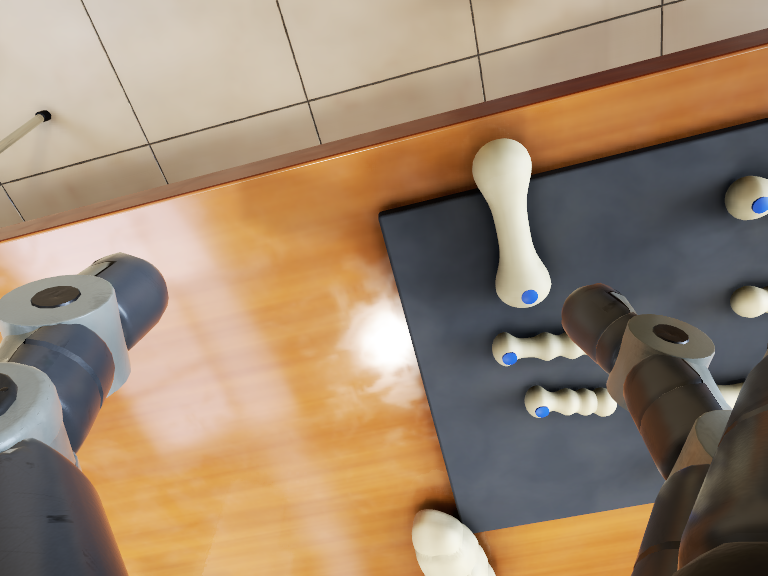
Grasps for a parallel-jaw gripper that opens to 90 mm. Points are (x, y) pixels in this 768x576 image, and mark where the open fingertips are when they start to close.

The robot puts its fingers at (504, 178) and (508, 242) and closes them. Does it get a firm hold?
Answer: No

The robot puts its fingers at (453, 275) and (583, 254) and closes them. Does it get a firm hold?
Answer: Yes

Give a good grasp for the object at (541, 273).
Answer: [[470, 230], [547, 210]]

